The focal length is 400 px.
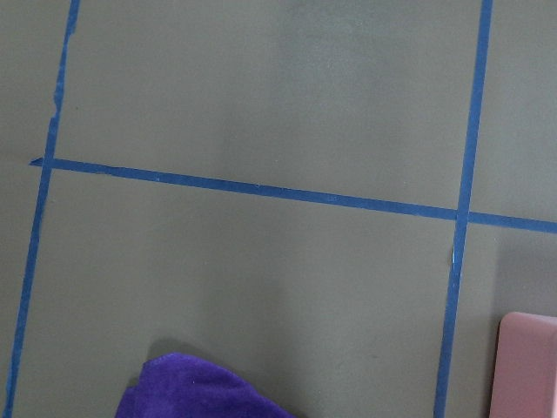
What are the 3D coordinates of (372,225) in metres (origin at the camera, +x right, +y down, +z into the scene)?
(0.087, 0.016, 0.378)

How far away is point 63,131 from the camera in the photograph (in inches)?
15.79

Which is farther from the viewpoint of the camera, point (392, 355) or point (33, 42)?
point (33, 42)

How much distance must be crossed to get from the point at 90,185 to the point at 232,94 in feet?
0.547

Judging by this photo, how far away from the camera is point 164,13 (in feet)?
1.316

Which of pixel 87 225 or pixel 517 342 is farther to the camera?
pixel 87 225

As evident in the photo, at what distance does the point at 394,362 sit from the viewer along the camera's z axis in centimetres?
37.1

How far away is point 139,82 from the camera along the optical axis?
0.399 meters

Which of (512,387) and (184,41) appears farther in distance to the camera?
(184,41)

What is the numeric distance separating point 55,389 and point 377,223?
1.144 feet

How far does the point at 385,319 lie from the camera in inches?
14.69

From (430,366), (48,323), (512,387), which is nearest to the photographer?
(512,387)

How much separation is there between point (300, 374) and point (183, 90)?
295 mm

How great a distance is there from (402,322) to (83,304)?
0.305m

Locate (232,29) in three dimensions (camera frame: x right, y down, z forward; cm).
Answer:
(-4.6, -17.6, 39.6)

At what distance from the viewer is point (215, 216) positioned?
38.8cm

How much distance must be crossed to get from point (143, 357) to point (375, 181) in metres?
0.278

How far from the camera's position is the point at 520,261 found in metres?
0.368

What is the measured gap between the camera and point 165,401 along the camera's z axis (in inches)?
14.40

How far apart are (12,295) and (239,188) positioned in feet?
0.815

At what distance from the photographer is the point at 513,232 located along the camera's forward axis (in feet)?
1.214

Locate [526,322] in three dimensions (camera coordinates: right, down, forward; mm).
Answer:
(201, 93, 326)

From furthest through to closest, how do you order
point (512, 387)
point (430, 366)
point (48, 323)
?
point (48, 323) → point (430, 366) → point (512, 387)
